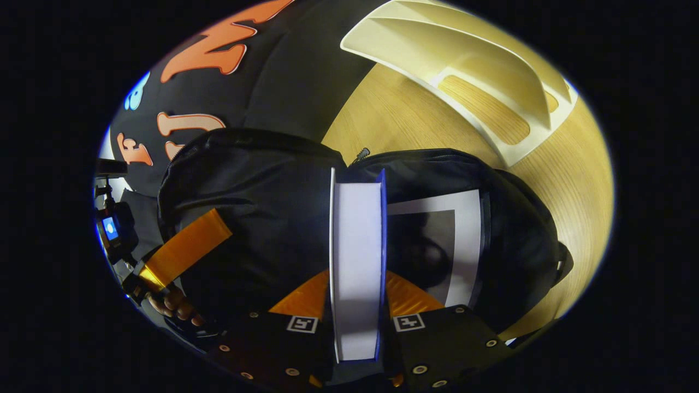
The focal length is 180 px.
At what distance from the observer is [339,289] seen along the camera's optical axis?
4.12 inches

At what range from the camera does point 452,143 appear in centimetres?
20.7

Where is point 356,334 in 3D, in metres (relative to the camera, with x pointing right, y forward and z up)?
(0.004, 0.096, -0.111)

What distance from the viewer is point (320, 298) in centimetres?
9.7

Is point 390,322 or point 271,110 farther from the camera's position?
point 271,110

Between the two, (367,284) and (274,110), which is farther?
(274,110)

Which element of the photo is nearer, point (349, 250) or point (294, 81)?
point (349, 250)

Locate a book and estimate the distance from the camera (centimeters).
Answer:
(357, 262), 11.0 centimeters

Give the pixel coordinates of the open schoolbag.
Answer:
(261, 218)

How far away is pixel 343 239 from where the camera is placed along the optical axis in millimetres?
114

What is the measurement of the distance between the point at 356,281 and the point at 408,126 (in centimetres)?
29.7

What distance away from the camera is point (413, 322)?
6.1 centimetres

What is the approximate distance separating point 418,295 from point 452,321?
0.04 m

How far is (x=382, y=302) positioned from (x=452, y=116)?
27.4cm

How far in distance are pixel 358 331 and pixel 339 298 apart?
3.6 centimetres

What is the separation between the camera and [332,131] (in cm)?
59.5

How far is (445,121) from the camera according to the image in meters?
0.21

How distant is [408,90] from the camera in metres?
0.28

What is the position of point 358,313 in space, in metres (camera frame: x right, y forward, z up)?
(0.004, 0.100, -0.087)
